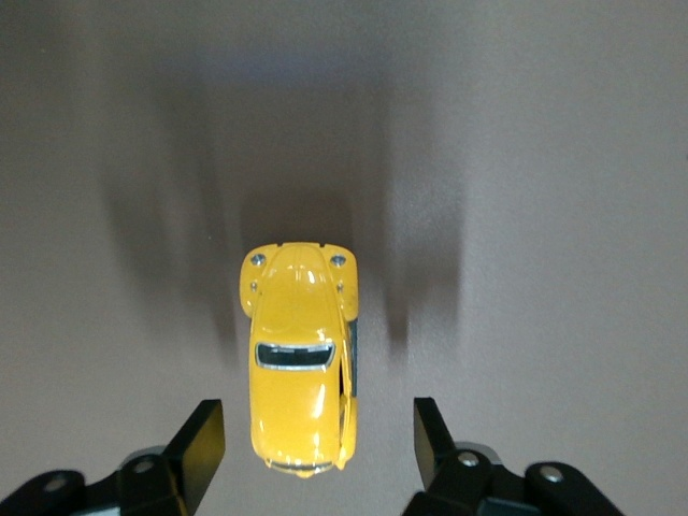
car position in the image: <298, 355>
